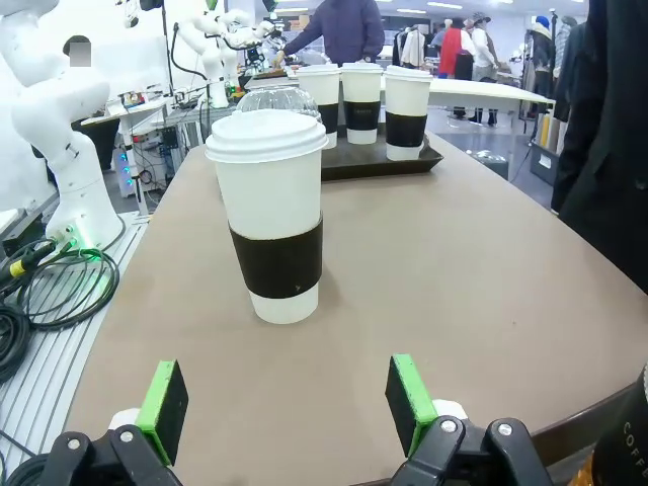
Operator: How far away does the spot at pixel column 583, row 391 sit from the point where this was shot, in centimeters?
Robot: 22cm
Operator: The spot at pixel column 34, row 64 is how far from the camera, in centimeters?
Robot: 49cm
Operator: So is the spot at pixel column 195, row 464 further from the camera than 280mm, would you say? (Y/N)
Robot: N
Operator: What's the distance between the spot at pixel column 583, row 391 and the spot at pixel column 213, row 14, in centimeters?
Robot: 277cm
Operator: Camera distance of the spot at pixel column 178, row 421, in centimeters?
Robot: 12cm
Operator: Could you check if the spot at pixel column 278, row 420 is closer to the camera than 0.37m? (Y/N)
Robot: Y
